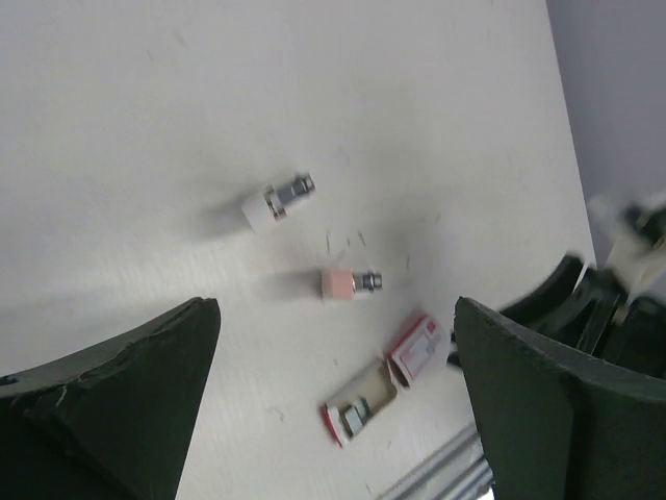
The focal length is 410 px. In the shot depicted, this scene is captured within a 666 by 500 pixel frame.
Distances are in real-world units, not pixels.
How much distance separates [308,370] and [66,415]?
0.279m

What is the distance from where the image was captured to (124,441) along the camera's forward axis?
0.086 meters

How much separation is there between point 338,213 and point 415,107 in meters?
0.164

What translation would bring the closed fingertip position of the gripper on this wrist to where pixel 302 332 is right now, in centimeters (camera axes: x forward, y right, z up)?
(18.7, -2.6, -4.7)

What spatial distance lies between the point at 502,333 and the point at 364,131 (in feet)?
1.054

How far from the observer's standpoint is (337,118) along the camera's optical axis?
0.376m

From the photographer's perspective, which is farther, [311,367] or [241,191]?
[311,367]

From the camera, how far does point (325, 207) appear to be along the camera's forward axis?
0.360 m

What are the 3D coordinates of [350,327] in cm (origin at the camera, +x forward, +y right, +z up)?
(36.5, 1.5, -6.5)

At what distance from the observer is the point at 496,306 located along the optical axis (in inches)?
19.56

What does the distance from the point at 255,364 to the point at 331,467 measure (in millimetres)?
116

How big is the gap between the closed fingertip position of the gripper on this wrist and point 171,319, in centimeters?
5.7

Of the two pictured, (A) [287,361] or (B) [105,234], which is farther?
(A) [287,361]

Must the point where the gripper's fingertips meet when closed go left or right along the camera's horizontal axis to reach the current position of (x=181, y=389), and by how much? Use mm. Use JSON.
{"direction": "left", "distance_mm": 44}

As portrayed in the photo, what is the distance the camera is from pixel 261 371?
31.3cm

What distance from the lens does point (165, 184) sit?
283 mm

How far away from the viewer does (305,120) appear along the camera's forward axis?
355mm

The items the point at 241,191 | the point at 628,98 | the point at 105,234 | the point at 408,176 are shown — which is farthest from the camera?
the point at 628,98

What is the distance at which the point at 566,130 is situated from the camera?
2.115ft

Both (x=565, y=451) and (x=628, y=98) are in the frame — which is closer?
(x=565, y=451)

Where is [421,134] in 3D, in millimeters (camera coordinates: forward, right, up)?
(442, 96, 129)

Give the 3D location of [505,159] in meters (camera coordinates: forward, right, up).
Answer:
(0.534, 0.226, 0.124)

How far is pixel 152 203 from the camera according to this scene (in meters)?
0.277

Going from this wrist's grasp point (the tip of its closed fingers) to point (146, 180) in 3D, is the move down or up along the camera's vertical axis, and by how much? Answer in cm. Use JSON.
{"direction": "up", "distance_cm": 6.8}

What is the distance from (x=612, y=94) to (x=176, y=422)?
0.761 meters

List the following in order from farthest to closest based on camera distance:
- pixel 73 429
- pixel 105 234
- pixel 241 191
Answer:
1. pixel 241 191
2. pixel 105 234
3. pixel 73 429

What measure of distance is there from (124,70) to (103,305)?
6.21 inches
